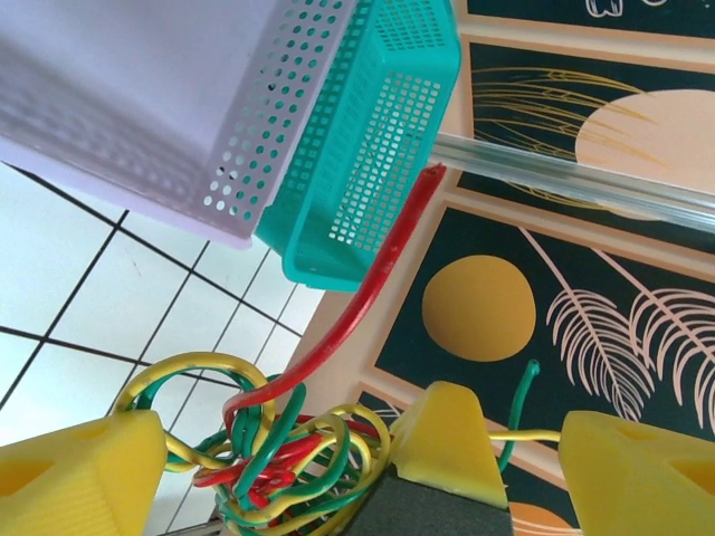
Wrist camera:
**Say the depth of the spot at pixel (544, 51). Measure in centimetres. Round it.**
approx. 55 centimetres

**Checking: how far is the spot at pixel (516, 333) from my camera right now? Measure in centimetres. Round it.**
approx. 68 centimetres

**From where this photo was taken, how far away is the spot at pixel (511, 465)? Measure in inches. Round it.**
approx. 24 inches

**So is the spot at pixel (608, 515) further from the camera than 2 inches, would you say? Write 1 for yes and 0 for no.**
1

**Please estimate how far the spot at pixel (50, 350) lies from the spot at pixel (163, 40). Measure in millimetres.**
approx. 252 millimetres

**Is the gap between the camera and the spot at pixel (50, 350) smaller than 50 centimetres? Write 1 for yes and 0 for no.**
1

